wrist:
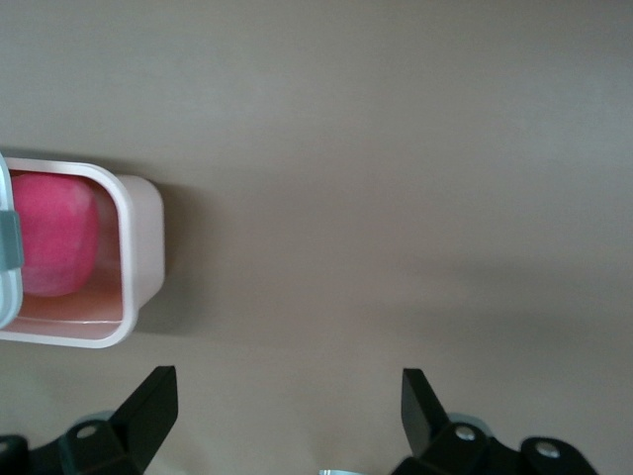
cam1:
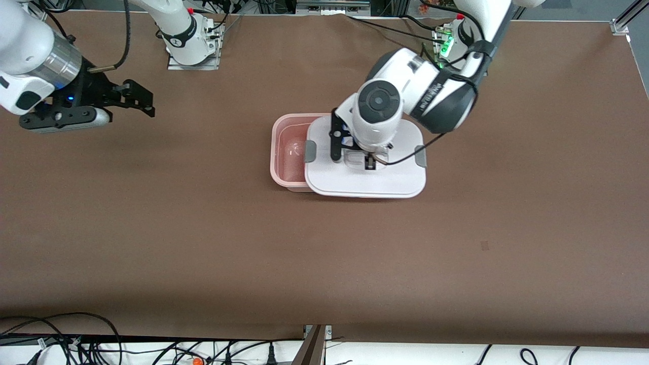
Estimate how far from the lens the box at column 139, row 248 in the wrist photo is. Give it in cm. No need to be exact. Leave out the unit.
49

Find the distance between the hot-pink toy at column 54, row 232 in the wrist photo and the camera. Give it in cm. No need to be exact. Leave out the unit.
49

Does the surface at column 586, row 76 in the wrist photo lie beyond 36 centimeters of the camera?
yes

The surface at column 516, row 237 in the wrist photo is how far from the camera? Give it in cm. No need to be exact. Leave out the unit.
56

